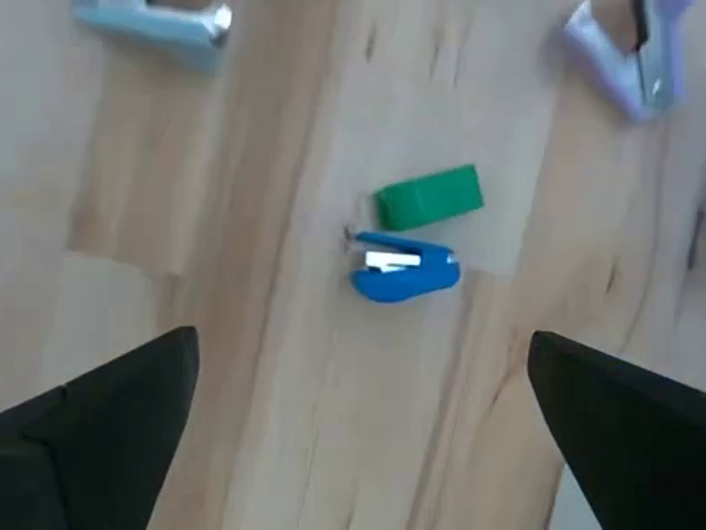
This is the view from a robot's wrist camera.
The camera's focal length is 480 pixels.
What's the z-distance of the spot at (358, 384) from the camera? Give it in m. Return JSON. Answer: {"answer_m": 0.193}
Could you check if the spot at (630, 178) is closer to the camera than 0.1m? Return JSON. Answer: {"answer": false}
Depth order question: does the spot at (24, 142) come after the spot at (127, 489) going away from the camera? Return JSON. Answer: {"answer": true}
Give the 3D distance separating the spot at (127, 489) and the spot at (358, 384). Give it in m. Return JSON. Answer: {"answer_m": 0.126}
